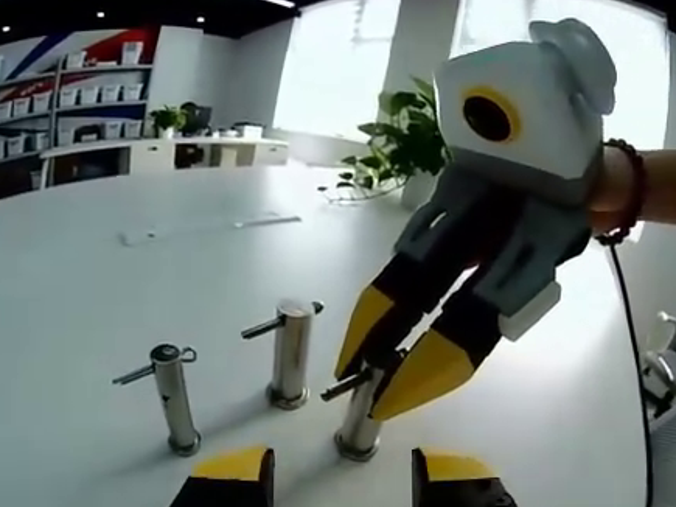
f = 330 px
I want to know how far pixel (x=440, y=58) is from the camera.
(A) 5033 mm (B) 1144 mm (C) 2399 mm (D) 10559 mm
C
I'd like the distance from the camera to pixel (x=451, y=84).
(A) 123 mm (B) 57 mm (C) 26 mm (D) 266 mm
A
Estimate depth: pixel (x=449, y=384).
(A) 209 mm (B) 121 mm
B
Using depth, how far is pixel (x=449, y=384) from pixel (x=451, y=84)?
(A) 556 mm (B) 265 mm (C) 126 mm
C
